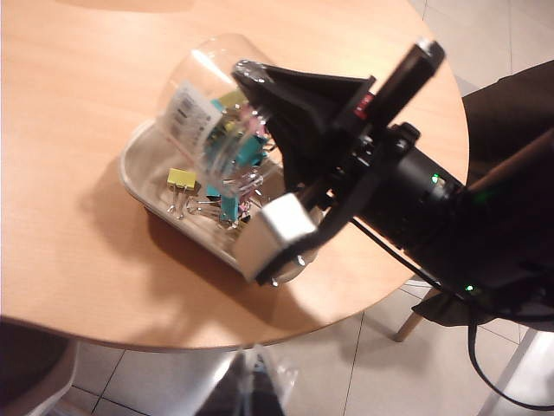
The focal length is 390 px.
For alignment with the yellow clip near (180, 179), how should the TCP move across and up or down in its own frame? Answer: The in-plane displacement from the gripper axis to the yellow clip near (180, 179) amounts to 3.7 in to the left and 3.1 in down.
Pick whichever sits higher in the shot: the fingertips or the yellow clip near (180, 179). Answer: The yellow clip near (180, 179) is higher in the shot.
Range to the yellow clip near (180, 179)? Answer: It's roughly 14.9 in from the lens.
